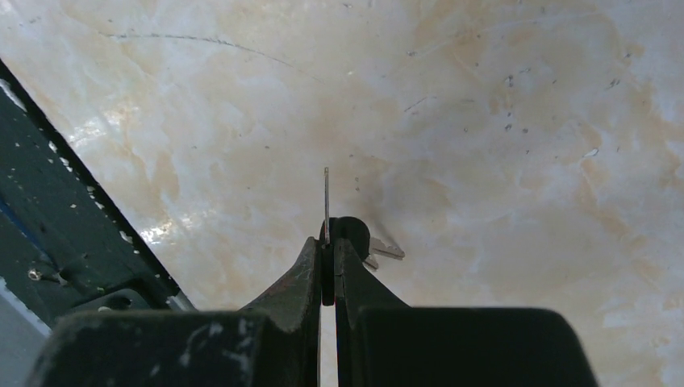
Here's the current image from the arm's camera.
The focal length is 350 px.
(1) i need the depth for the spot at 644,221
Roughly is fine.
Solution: 0.17 metres
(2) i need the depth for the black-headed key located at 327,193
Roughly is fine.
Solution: 0.18 metres
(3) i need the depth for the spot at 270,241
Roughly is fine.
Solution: 0.20 metres
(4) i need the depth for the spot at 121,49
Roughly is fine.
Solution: 0.16 metres
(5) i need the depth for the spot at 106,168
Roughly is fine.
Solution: 0.20 metres
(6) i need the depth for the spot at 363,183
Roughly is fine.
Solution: 0.18 metres
